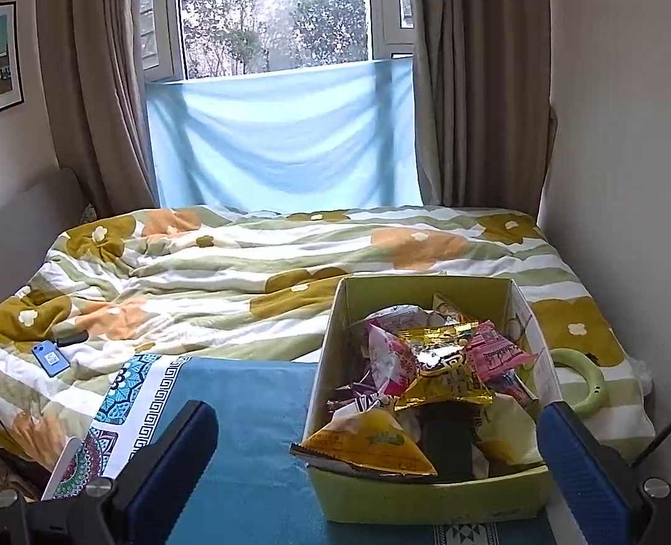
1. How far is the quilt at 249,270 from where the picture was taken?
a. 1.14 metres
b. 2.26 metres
a
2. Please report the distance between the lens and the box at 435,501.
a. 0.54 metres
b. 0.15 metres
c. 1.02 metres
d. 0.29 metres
d
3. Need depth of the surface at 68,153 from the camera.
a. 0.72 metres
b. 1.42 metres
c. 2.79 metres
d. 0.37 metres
b
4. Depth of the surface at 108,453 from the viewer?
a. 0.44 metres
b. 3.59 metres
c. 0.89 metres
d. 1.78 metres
a
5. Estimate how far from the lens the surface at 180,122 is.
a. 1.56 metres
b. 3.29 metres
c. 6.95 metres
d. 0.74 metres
a
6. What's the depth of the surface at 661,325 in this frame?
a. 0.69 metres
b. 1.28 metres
a
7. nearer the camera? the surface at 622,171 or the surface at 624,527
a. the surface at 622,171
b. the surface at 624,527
b
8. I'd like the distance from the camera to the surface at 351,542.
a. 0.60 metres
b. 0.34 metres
b
